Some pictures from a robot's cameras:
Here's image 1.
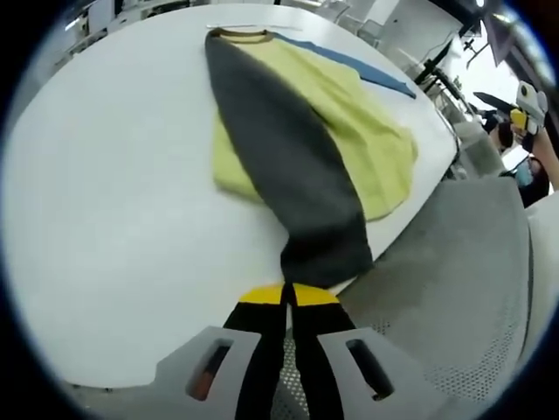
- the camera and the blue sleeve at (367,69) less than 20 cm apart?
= no
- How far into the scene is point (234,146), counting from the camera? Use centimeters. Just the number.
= 15
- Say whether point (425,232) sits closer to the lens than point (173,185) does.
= no
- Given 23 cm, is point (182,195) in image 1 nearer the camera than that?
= yes
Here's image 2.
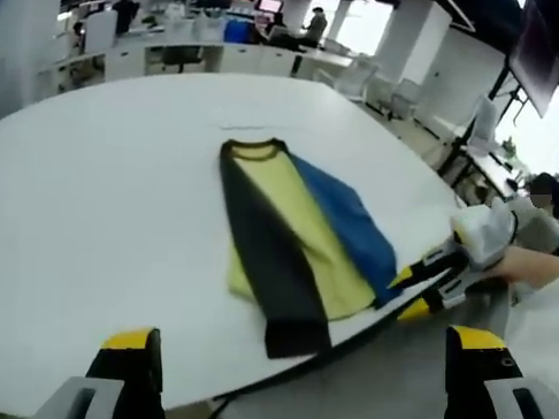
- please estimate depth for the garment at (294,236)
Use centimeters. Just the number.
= 39
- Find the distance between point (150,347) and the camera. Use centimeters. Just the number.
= 8
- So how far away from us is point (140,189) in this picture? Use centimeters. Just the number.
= 41
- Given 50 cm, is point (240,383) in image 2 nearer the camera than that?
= yes
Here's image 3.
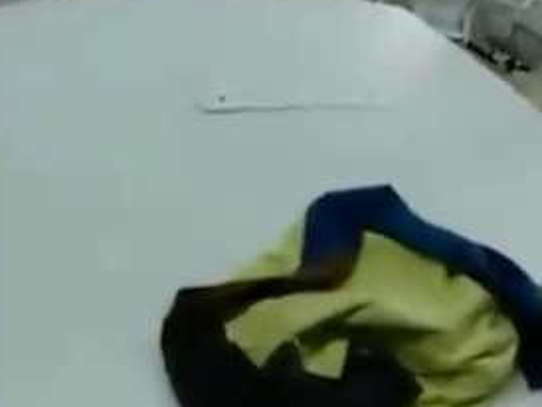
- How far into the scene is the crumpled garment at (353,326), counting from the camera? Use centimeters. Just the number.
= 27
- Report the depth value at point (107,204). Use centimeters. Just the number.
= 37
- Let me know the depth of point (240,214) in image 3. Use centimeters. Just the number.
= 38
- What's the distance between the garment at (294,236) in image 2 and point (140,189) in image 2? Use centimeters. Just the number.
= 30
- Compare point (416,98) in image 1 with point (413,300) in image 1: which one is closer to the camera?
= point (413,300) in image 1
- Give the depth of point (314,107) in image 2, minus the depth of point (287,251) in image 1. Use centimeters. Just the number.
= 79
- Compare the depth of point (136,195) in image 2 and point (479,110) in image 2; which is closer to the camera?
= point (136,195) in image 2
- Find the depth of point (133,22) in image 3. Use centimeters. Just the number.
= 70
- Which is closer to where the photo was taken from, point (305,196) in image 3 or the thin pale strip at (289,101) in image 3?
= point (305,196) in image 3
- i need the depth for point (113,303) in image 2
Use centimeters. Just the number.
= 25
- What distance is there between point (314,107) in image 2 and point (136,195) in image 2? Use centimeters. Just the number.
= 76
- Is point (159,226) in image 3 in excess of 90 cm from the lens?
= no
